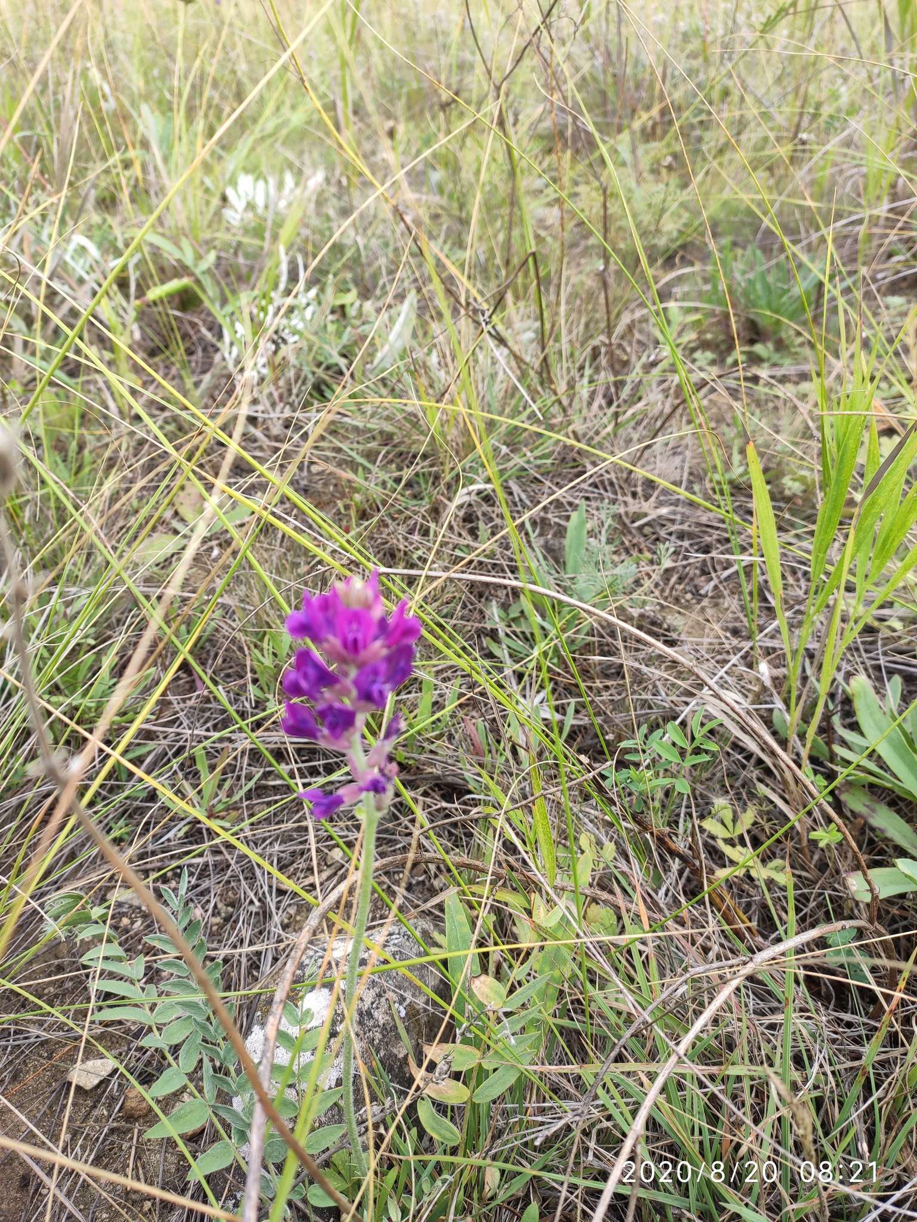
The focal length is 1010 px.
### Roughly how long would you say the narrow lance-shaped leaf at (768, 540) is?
Approximately 8.9 cm.

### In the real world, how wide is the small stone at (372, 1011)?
Best guess: 7.6 cm.

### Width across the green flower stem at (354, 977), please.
I'd say 0.3 cm.

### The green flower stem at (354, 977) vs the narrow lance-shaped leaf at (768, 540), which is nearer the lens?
The green flower stem, it seems.

